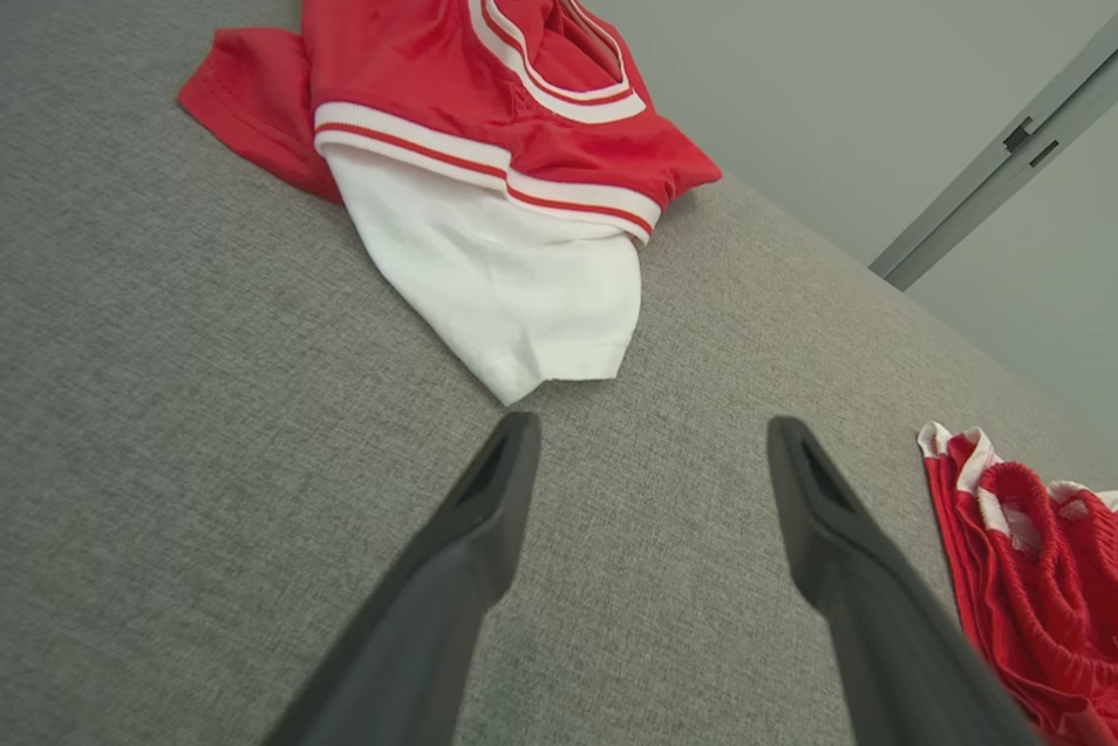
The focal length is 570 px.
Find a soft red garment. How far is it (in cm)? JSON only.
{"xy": [482, 88], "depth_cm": 22.0}
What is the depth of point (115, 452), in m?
0.121
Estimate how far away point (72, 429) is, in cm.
11.8
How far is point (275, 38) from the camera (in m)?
0.192
